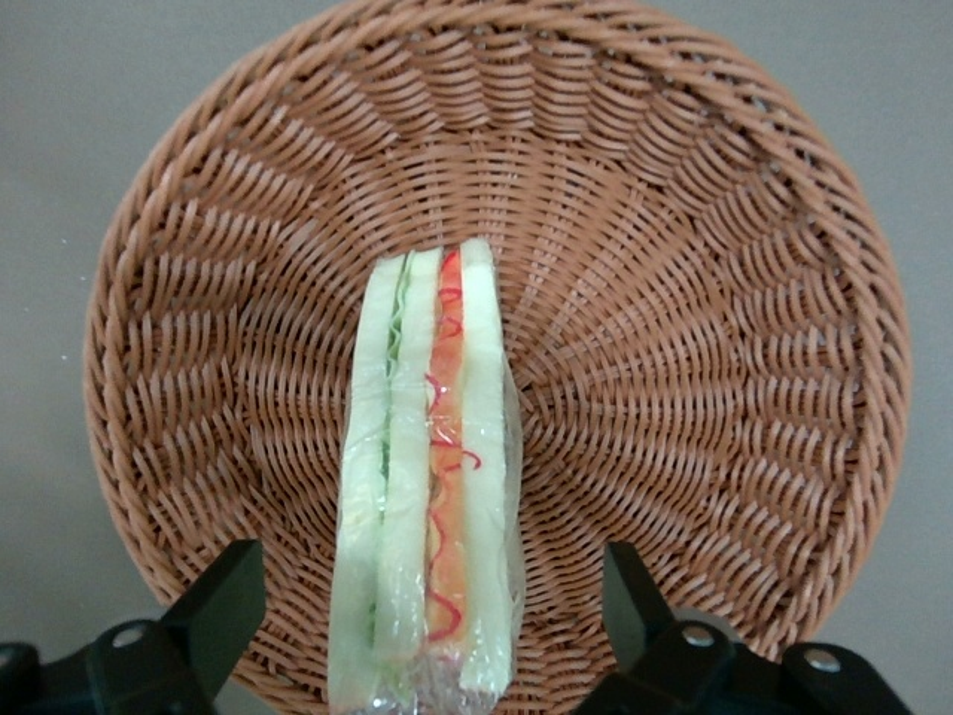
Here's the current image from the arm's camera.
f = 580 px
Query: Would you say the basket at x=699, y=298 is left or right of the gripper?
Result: Right for the basket at x=699, y=298.
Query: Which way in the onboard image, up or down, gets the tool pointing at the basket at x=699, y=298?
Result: Up, in its own frame.
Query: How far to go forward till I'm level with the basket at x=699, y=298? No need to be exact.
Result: I'd say 8 cm.
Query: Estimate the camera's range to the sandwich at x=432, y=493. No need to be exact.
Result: Roughly 16 cm.
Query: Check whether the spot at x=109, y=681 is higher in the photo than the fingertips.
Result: No.
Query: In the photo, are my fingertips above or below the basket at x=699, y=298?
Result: The fingertips appear below the basket at x=699, y=298 in the photo.
